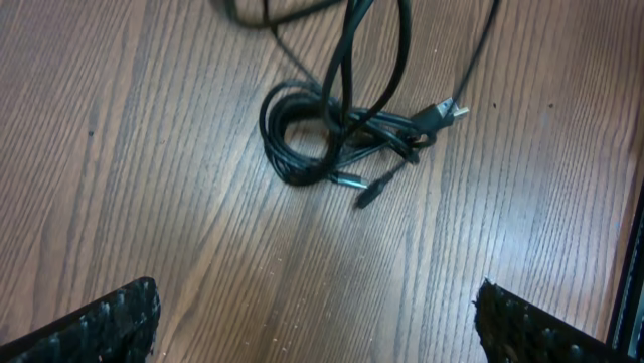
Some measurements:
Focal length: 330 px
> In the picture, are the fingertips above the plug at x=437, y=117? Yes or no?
No
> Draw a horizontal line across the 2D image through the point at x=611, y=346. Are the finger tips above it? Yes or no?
Yes
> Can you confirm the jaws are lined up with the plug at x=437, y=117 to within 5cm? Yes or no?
No
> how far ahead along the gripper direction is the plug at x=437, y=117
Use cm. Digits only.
21.3
